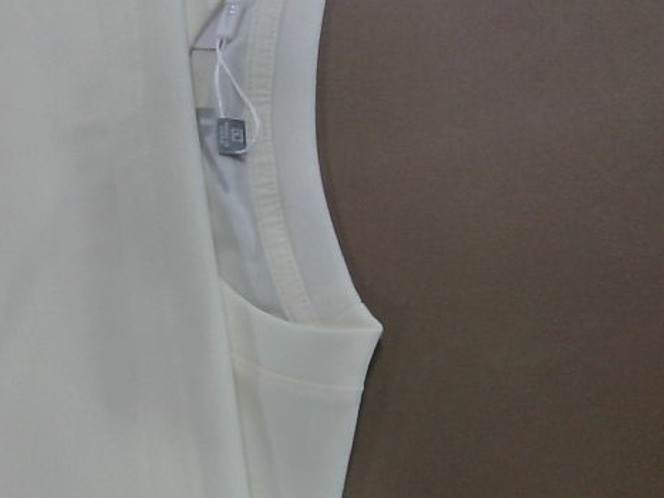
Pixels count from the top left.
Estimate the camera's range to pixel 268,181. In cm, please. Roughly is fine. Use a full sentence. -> Pixel 268,181 is at a depth of 26 cm.
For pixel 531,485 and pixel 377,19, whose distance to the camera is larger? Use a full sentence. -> Between pixel 531,485 and pixel 377,19, the one lying at greater depth is pixel 377,19.
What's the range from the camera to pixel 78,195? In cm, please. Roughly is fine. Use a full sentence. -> The estimated depth of pixel 78,195 from the camera is 27 cm.
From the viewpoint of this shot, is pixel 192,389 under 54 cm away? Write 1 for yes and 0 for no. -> 1
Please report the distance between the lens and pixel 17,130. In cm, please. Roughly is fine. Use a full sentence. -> The distance between the lens and pixel 17,130 is 28 cm.
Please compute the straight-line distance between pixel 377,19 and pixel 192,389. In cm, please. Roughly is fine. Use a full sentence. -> From pixel 377,19 to pixel 192,389 it is 16 cm.
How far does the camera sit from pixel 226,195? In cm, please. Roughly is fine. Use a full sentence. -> Pixel 226,195 sits 26 cm from the camera.
